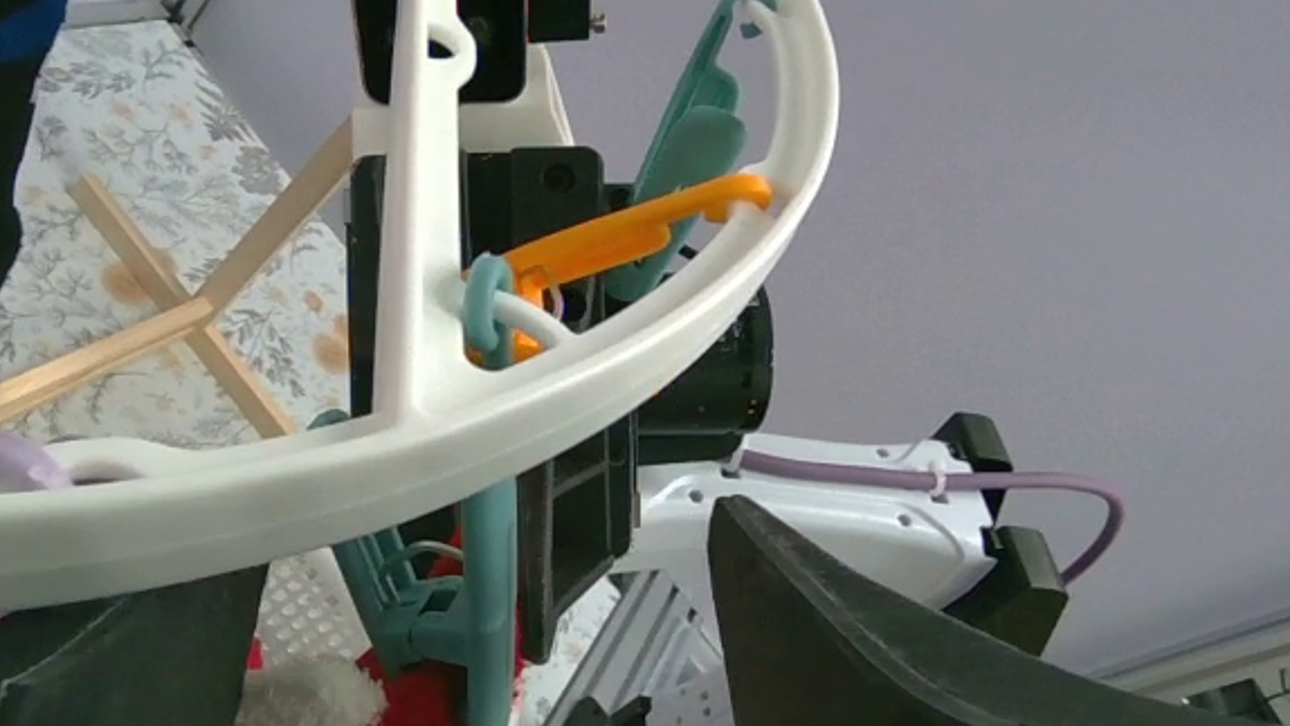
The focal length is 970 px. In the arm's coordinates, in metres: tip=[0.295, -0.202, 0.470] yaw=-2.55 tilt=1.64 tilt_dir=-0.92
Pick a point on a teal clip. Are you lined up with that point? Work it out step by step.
Teal clip: at (484, 610)
Spot straight below the gripper: (487, 503)
Gap right in the picture ~ 0.007 m
Gap up in the picture ~ -0.012 m
Picture right, in the arm's axes = (cos(yaw), sin(yaw)) = (cos(-2.55), sin(-2.55)) = (-0.830, -0.558)
Picture up, in the arm's axes = (-sin(yaw), cos(yaw)) = (0.558, -0.830)
Move = gap right * picture right + gap up * picture up = 0.007 * (-0.830, -0.558) + (-0.012) * (0.558, -0.830) = (-0.013, 0.006) m
Target = tip + move = (0.295, -0.202) + (-0.013, 0.006) = (0.282, -0.196) m
Length of the move = sqrt((-0.013)**2 + 0.006**2) = 0.014 m
Lined up (within 0.02 m)? 0.014 < 0.02, so yes
